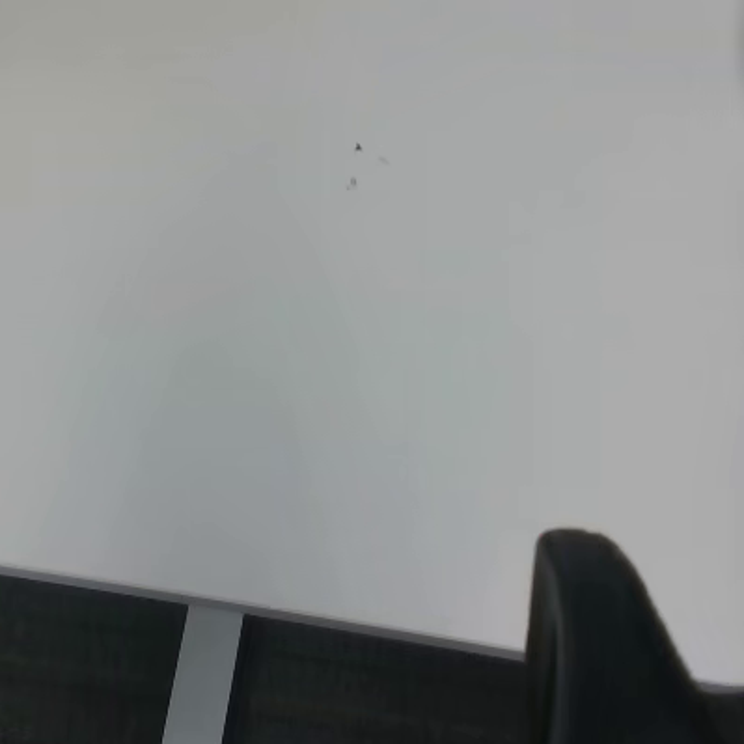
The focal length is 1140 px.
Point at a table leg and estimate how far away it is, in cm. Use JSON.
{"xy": [192, 731], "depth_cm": 133.3}
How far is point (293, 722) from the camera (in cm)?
136.5
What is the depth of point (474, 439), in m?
0.505
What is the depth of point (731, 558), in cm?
48.1
